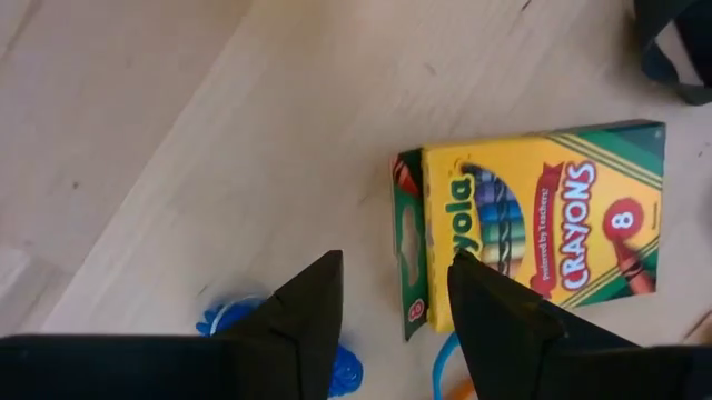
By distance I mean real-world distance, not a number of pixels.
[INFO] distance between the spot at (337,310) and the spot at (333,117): 6.6 centimetres
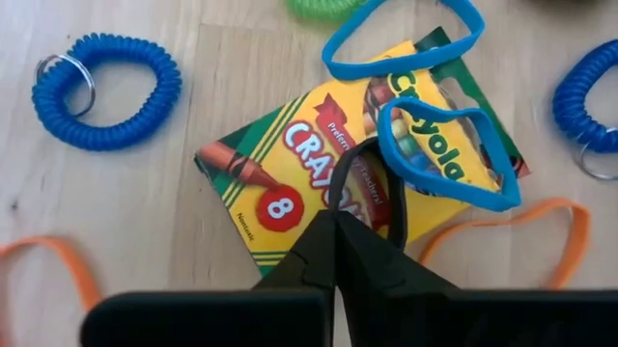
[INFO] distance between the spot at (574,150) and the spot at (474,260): 6.7 centimetres
